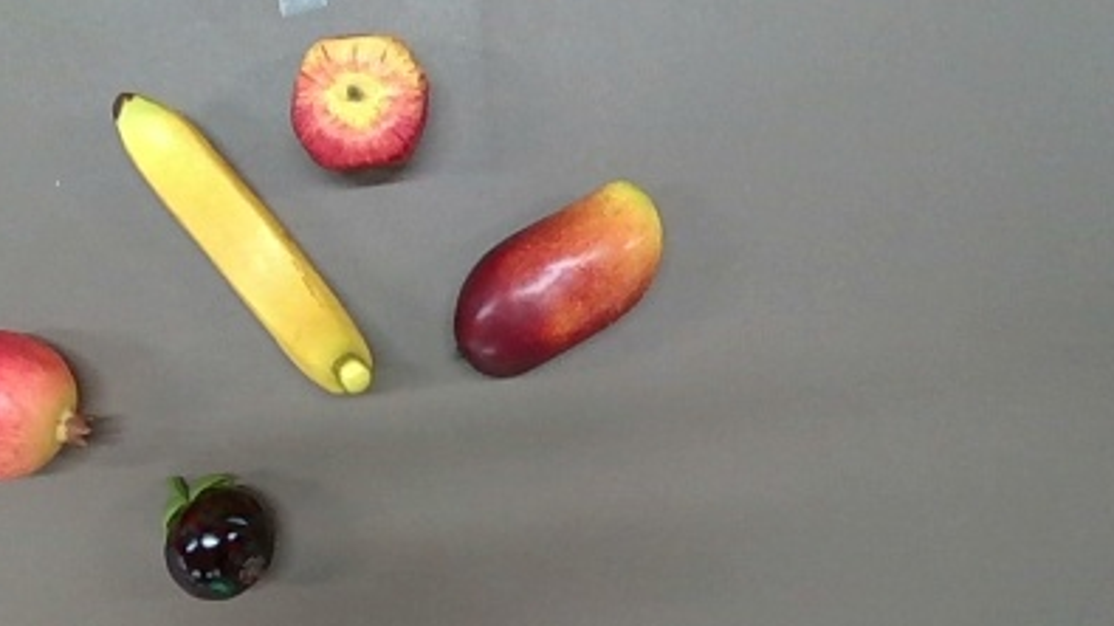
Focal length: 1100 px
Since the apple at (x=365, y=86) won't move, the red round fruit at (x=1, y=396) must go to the right in the image to meet it.
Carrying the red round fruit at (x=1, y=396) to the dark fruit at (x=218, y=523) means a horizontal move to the right in the frame.
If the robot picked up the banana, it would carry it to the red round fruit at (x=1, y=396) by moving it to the left in the frame.
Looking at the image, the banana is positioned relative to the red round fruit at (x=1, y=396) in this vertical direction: up.
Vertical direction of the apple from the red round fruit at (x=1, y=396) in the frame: up
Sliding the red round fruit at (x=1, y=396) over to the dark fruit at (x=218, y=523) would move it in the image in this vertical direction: down.
